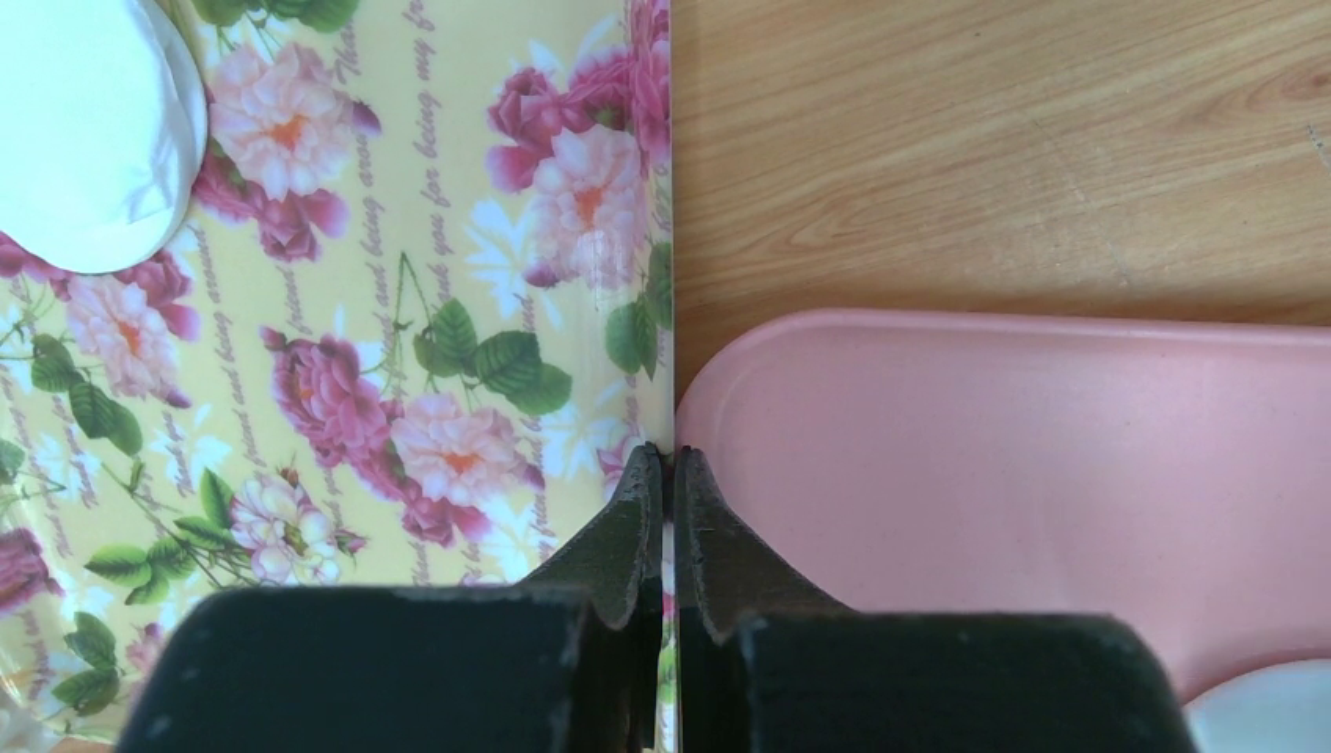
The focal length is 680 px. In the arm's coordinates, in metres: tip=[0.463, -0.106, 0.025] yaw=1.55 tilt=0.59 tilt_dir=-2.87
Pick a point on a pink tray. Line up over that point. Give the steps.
Pink tray: at (972, 461)
Where the gripper would land: (678, 448)
Gap right in the image ≈ 0.065 m
Gap up in the image ≈ 0.002 m
Image right, in the arm's axes = (cos(yaw), sin(yaw)) = (cos(1.55), sin(1.55)) = (0.021, 1.000)
Image up, in the arm's axes = (-sin(yaw), cos(yaw)) = (-1.000, 0.021)
Move = gap right × image right + gap up × image up = 0.065 × (0.021, 1.000) + 0.002 × (-1.000, 0.021) = (-0.001, 0.065) m
Goal = tip + move = (0.463, -0.106) + (-0.001, 0.065) = (0.462, -0.041) m
Length of the move = √((-0.001)² + 0.065²) = 0.065 m
Lined up to begin with (within 0.02 m)? 0.065 ≥ 0.02, so no
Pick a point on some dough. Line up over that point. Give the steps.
Dough: at (104, 110)
Where the gripper would land: (678, 448)
Gap right in the image ≈ -0.123 m
Gap up in the image ≈ 0.071 m
Image right, in the arm's axes = (cos(yaw), sin(yaw)) = (cos(1.55), sin(1.55)) = (0.021, 1.000)
Image up, in the arm's axes = (-sin(yaw), cos(yaw)) = (-1.000, 0.021)
Move = gap right × image right + gap up × image up = -0.123 × (0.021, 1.000) + 0.071 × (-1.000, 0.021) = (-0.074, -0.122) m
Goal = tip + move = (0.463, -0.106) + (-0.074, -0.122) = (0.389, -0.228) m
Length of the move = √((-0.074)² + (-0.122)²) = 0.143 m
Lined up to begin with (within 0.02 m)? 0.143 ≥ 0.02, so no
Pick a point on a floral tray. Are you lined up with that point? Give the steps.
Floral tray: at (339, 400)
Where the gripper would land: (678, 448)
Gap right in the image ≈ -0.083 m
Gap up in the image ≈ 0.006 m
Image right, in the arm's axes = (cos(yaw), sin(yaw)) = (cos(1.55), sin(1.55)) = (0.021, 1.000)
Image up, in the arm's axes = (-sin(yaw), cos(yaw)) = (-1.000, 0.021)
Move = gap right × image right + gap up × image up = -0.083 × (0.021, 1.000) + 0.006 × (-1.000, 0.021) = (-0.008, -0.083) m
Goal = tip + move = (0.463, -0.106) + (-0.008, -0.083) = (0.455, -0.189) m
Length of the move = √((-0.008)² + (-0.083)²) = 0.083 m
Lined up (within 0.02 m)? 0.083 ≥ 0.02, so no
